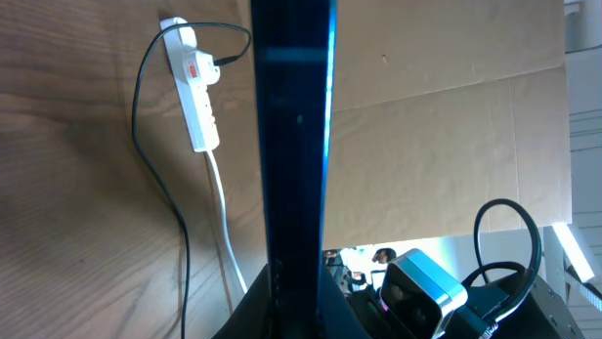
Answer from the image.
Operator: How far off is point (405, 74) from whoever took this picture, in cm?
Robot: around 80.7 cm
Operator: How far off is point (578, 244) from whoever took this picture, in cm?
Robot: around 282.0 cm
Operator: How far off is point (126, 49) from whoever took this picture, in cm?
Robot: around 39.0 cm
